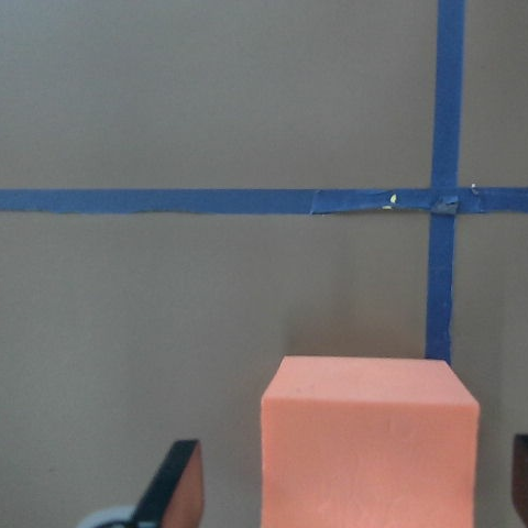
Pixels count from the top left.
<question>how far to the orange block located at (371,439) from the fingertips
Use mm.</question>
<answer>~24 millimetres</answer>
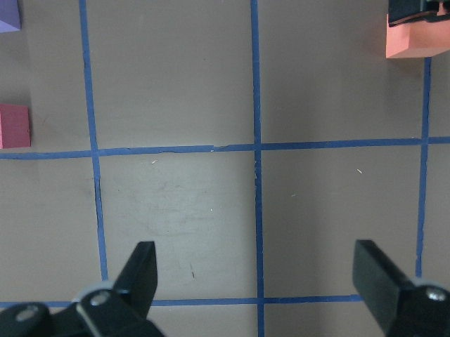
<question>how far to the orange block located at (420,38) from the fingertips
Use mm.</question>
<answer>~378 millimetres</answer>
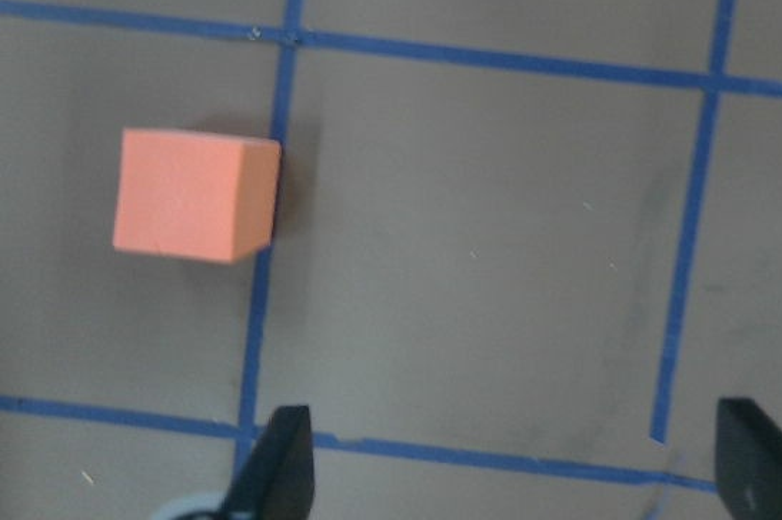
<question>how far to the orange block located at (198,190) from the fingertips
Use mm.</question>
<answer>~225 millimetres</answer>
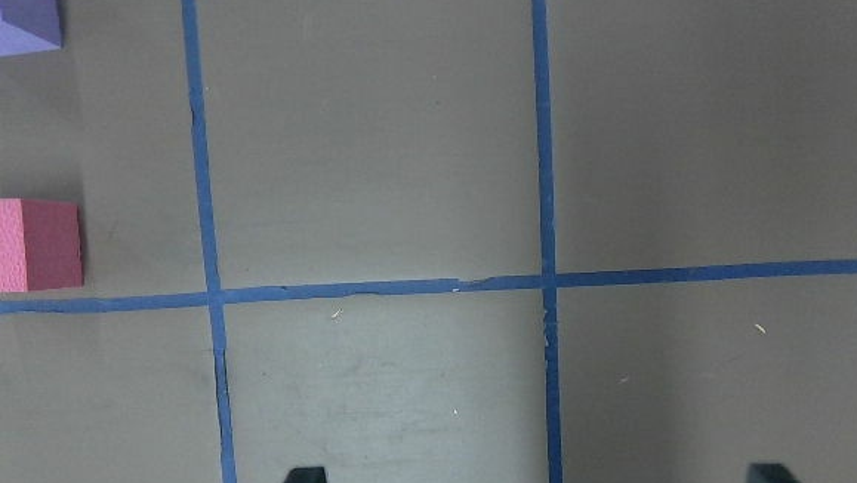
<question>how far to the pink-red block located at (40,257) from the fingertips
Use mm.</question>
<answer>~435 millimetres</answer>
